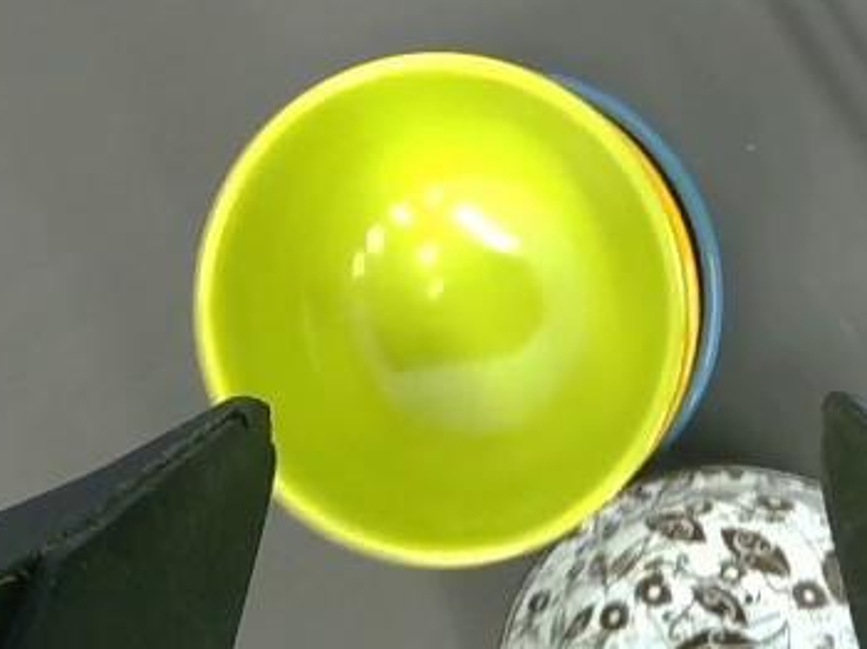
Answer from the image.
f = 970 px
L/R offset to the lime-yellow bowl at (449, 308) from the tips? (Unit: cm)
left 2
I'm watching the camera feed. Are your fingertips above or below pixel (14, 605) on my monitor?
above
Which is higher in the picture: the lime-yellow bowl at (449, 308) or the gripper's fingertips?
the lime-yellow bowl at (449, 308)
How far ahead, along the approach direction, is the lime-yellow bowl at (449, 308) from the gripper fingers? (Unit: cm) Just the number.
7
